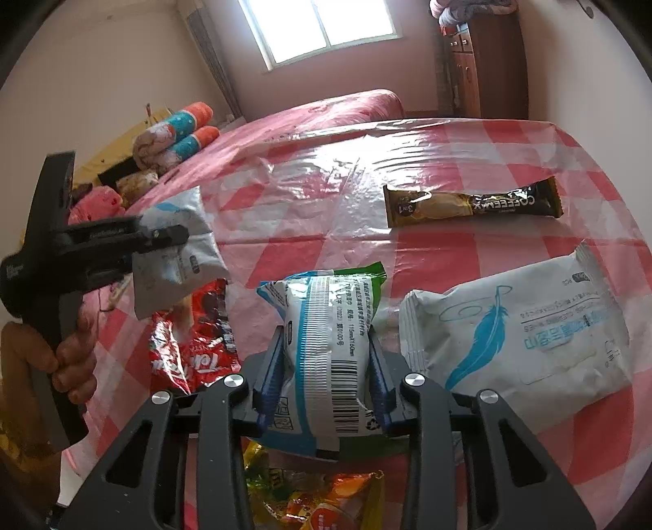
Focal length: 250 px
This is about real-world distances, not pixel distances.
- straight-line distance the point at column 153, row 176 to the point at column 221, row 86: 163.5 centimeters
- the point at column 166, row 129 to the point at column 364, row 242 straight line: 195.5 centimeters
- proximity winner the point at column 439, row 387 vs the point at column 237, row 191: the point at column 439, row 387
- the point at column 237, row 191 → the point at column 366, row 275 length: 27.3 centimeters
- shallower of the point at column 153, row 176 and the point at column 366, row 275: the point at column 366, row 275
